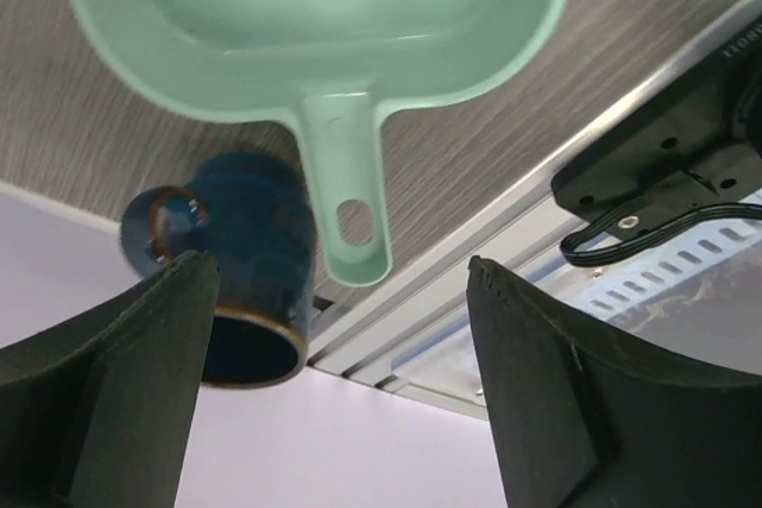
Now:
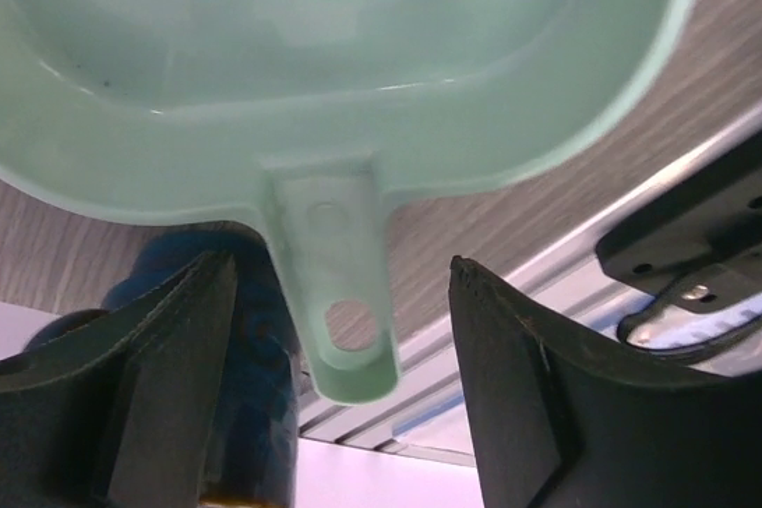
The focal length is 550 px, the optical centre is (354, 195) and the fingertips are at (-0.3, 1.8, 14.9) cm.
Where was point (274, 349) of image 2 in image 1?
[298, 235]
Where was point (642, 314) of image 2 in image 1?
[583, 234]
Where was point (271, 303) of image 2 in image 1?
[297, 200]
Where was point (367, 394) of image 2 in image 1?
[366, 280]
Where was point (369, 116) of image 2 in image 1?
[372, 58]
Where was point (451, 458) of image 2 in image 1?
[446, 403]
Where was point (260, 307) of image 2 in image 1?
[289, 202]
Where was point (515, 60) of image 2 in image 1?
[472, 21]
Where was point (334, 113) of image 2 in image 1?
[348, 56]
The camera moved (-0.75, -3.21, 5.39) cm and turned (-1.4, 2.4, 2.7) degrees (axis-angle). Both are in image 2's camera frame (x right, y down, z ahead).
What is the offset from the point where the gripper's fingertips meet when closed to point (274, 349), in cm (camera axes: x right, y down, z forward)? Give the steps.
Same point in image 1: (298, 235)
Lens distortion: small
Corrected for the turn = (298, 235) rotated by (1.4, -2.4, -2.7) degrees = (276, 225)
Parallax in y = 225 - 349 = -124 px
Pixels from centre = 225 - 195 = 30 px
Depth = (focal length × move down - pixels from centre × move ahead) / parallax = (550 × (-3.21) - 30 × 5.39) / (-124) = (-1765.5 - 161.7) / (-124) = -1927.2 / (-124) = 15.5 cm
Right of the camera = (x - centre x) × depth / focal length = (274 - 354) × 15.5 / 550 = -2.3 cm
Down from the camera = (y - centre y) × depth / focal length = (349 - 195) × 15.5 / 550 = 4.3 cm
From the fingertips = (right, down, depth) - fingertips = (-2.3, 4.3, 15.5) - (-0.3, 1.8, 14.9) = (-2.0, 2.5, 0.6) cm
Between the fingers? no
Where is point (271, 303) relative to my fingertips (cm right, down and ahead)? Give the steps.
Same point in image 1: (297, 200)
Lens distortion: small
Corrected for the turn = (297, 200) rotated by (1.4, -2.4, -2.7) degrees = (274, 190)
Parallax in y = 190 - 303 = -113 px
Pixels from centre = 190 - 195 = -5 px
Depth = (focal length × move down - pixels from centre × move ahead) / parallax = (550 × (-3.21) - (-5) × 5.39) / (-113) = (-1765.5 - (-26.95)) / (-113) = -1738.55 / (-113) = 15.4 cm
Right of the camera = (x - centre x) × depth / focal length = (271 - 354) × 15.4 / 550 = -2.3 cm
Down from the camera = (y - centre y) × depth / focal length = (303 - 195) × 15.4 / 550 = 3.0 cm
From the fingertips = (right, down, depth) - fingertips = (-2.3, 3.0, 15.4) - (-0.3, 1.8, 14.9) = (-2.0, 1.2, 0.5) cm
Between the fingers? maybe
